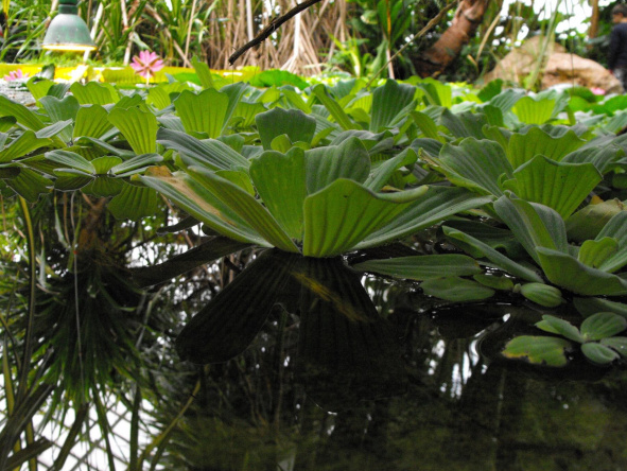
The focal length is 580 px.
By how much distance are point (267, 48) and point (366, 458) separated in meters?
2.70

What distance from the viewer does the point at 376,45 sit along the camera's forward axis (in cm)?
652

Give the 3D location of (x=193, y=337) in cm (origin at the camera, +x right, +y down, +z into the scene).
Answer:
(-8, 7, 37)

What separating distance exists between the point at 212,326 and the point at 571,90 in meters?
3.05

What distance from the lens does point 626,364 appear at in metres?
0.35

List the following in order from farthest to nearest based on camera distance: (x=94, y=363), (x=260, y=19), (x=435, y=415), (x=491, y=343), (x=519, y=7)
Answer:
(x=260, y=19) > (x=519, y=7) > (x=491, y=343) > (x=94, y=363) > (x=435, y=415)

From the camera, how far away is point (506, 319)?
0.44 m

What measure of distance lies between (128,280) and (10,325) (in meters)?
0.14

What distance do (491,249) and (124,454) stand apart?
37cm

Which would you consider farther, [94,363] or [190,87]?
[190,87]

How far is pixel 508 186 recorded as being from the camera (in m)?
0.67

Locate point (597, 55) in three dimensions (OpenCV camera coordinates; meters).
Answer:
(4.21, -2.66, 8.59)

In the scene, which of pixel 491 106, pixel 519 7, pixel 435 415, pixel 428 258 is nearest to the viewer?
pixel 435 415

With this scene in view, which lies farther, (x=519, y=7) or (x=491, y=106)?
(x=491, y=106)

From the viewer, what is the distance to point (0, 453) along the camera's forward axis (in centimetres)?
23

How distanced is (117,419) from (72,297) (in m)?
0.21

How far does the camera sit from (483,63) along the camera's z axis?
23.4 ft

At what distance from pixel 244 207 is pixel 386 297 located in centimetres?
15

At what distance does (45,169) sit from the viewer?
945 millimetres

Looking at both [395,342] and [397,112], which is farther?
[397,112]

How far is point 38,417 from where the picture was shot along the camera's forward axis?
0.26 m

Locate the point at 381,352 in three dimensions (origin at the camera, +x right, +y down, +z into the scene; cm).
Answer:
(4, 7, 35)

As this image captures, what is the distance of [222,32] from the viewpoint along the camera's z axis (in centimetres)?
257
